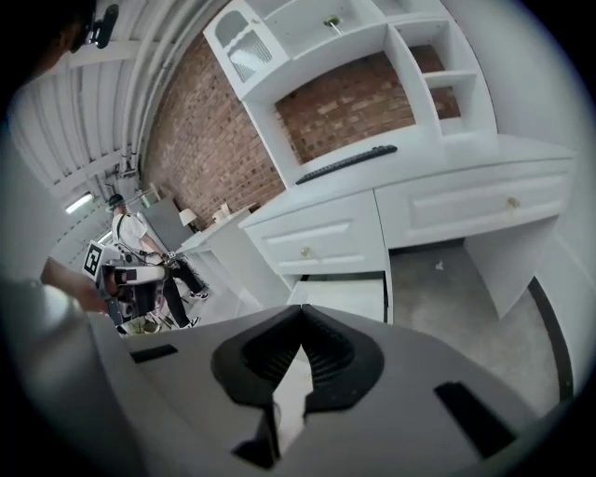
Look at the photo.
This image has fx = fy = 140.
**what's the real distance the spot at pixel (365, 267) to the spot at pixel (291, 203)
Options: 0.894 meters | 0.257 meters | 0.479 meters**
0.257 meters

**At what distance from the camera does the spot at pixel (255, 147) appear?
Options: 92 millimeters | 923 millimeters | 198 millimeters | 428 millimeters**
923 millimeters

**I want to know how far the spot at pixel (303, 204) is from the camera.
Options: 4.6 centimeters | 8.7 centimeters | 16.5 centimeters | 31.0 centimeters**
31.0 centimeters

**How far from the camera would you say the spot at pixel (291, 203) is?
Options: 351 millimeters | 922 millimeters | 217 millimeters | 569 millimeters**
351 millimeters

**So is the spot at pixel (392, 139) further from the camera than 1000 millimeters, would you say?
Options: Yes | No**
No

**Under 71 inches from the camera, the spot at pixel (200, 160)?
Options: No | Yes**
Yes

